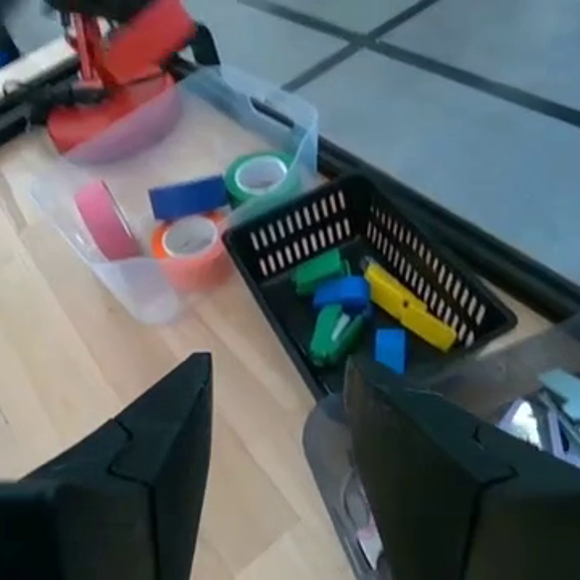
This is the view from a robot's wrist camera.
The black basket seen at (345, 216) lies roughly 0.287 m from the fingertips.
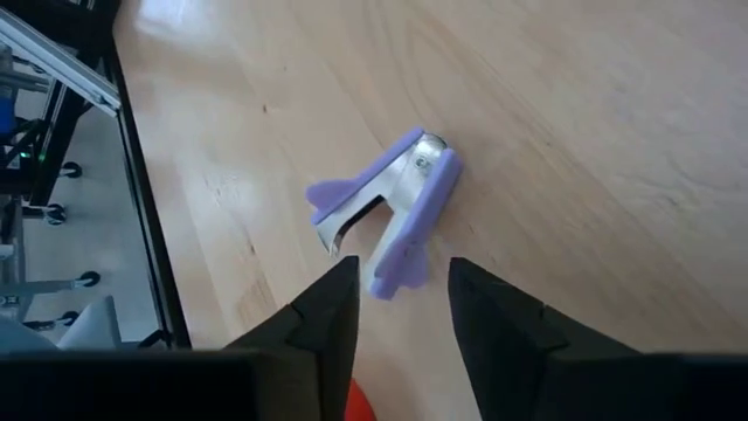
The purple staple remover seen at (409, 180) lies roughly 0.033 m from the fingertips.
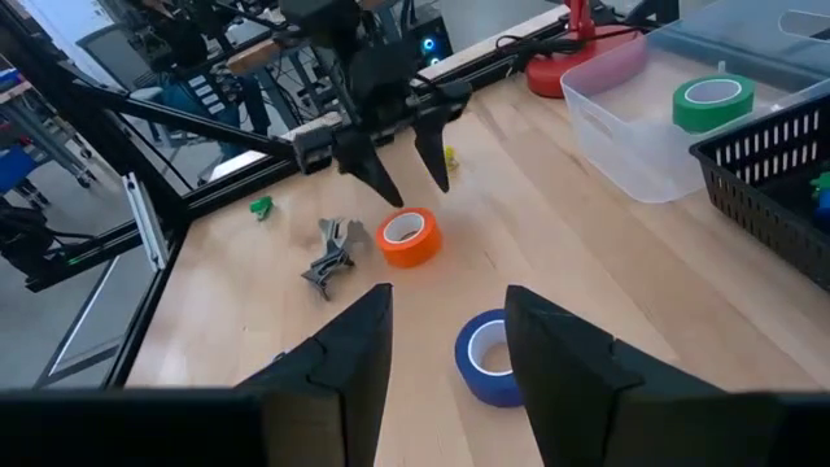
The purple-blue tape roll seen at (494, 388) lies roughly 0.177 m from the fingertips.
